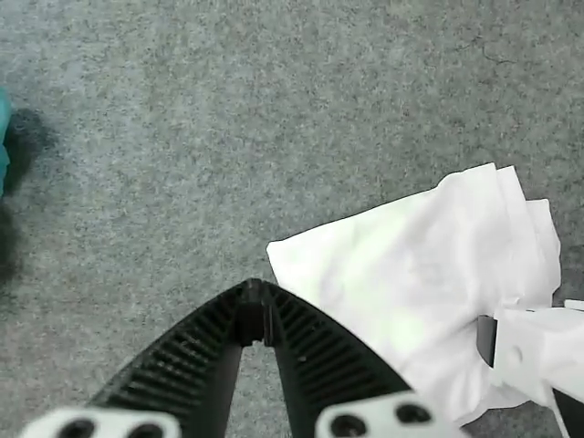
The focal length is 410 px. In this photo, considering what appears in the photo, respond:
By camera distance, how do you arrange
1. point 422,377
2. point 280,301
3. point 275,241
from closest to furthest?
1. point 280,301
2. point 422,377
3. point 275,241

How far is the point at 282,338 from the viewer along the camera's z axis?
104 millimetres

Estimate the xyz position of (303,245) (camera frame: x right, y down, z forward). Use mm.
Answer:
(14, 19, 264)

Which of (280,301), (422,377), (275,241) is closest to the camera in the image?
(280,301)

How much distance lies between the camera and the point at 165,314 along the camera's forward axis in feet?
0.888

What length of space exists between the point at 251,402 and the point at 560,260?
0.222 meters

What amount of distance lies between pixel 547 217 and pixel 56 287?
0.318 m

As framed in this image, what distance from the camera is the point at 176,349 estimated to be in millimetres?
96

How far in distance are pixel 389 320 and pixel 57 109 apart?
250mm

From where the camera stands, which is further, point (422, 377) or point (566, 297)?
point (566, 297)

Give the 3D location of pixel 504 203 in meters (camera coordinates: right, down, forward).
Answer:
(0.134, -0.007, 0.251)

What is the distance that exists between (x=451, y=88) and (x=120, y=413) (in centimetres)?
27.4

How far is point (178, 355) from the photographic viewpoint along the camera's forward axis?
0.308 feet

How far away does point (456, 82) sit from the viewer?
276 mm

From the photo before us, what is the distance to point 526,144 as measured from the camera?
27.6cm

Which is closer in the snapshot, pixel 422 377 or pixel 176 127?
pixel 422 377

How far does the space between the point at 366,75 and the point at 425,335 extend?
169 millimetres

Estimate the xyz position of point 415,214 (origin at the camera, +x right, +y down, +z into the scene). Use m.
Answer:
(0.082, -0.001, 0.254)

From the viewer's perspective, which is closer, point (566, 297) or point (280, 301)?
point (280, 301)

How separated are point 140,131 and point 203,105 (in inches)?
1.77

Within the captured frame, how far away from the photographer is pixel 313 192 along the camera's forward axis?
0.898ft

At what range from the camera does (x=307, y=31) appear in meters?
0.277

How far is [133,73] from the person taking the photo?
0.904 feet
